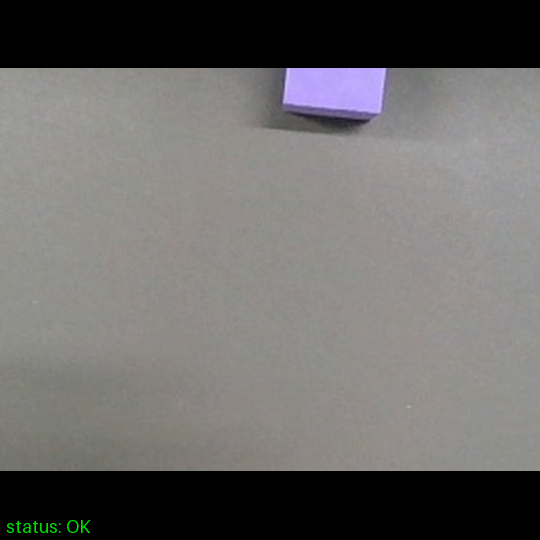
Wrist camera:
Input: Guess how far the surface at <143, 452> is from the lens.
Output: 0.567 metres.
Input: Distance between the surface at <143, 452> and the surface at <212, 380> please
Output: 0.076 metres.
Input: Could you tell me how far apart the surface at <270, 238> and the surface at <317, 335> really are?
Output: 0.078 metres.
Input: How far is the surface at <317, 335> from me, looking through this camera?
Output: 0.555 metres.
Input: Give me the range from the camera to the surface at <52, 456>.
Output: 0.570 metres.
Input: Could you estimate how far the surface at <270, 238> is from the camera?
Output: 0.549 metres.
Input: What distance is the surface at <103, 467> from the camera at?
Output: 0.569 metres.
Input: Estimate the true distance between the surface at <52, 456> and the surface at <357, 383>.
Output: 0.235 metres.
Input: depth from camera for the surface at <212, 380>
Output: 0.560 metres.
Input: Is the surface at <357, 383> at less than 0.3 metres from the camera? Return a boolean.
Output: False
